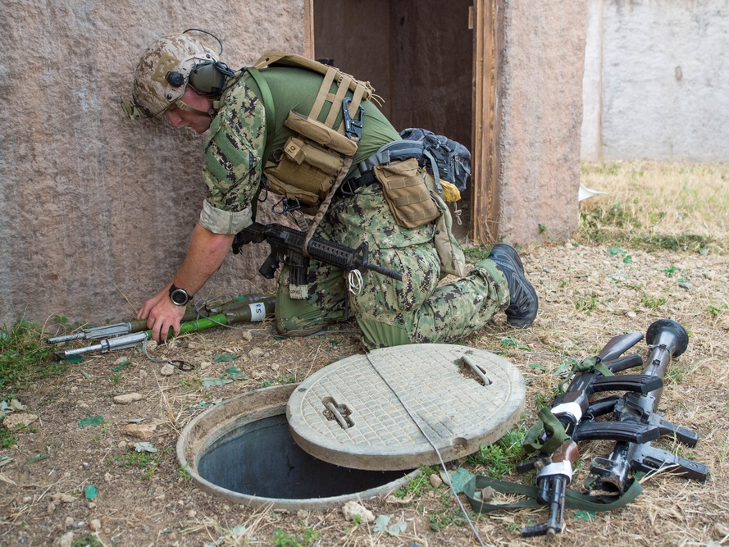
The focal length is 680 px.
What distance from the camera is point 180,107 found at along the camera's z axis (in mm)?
3024

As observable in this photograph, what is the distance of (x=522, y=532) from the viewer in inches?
75.8

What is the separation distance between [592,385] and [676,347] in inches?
25.0

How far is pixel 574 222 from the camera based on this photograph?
5.33m

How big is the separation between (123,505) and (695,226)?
15.6ft

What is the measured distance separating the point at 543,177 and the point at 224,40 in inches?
103

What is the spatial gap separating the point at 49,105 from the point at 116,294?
95cm

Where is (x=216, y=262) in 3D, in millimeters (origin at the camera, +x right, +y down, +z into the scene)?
(-681, -53, 3134)

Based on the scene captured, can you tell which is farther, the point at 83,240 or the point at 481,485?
the point at 83,240

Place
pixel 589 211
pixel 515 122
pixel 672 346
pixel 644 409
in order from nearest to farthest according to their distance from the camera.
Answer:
pixel 644 409
pixel 672 346
pixel 515 122
pixel 589 211

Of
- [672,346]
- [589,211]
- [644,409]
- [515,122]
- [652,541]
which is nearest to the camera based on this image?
[652,541]

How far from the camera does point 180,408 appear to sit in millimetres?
2678

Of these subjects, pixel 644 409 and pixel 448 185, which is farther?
pixel 448 185

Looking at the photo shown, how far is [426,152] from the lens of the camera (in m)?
3.24

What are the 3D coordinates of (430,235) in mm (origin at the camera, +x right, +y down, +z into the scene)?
(314, -180, 3270)

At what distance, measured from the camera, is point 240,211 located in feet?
10.0

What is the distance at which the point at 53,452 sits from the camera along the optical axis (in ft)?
7.84

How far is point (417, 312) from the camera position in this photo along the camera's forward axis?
126 inches

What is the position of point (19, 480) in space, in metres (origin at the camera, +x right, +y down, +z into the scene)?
(-1.13, 0.68, 2.23)

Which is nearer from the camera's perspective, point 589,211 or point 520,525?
point 520,525

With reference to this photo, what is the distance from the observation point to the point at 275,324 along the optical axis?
3482mm

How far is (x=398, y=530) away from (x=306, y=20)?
283cm

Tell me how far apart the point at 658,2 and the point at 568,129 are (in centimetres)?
651
